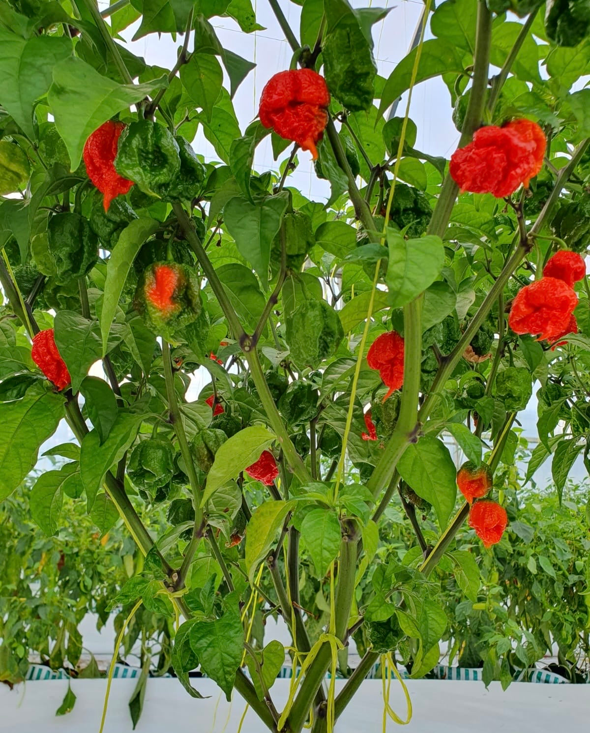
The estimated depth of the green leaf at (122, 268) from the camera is 19.8 inches.
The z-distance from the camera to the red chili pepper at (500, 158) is 18.6 inches.
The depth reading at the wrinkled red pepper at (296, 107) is 19.6 inches.
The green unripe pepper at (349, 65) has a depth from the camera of 19.6 inches.
